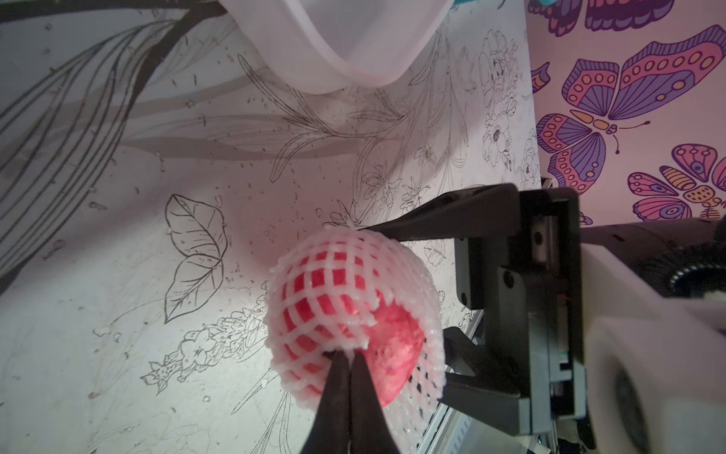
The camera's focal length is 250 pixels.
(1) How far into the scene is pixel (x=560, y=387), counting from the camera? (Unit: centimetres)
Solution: Around 12.1 cm.
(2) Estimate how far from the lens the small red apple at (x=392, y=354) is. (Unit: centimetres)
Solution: Around 9.5 cm.
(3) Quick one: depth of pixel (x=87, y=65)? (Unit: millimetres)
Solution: Around 114 mm.
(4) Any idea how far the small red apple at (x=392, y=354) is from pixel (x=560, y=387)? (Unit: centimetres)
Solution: Around 9.3 cm.
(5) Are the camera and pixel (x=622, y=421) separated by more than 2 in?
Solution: Yes.
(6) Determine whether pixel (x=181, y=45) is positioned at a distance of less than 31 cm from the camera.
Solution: Yes.
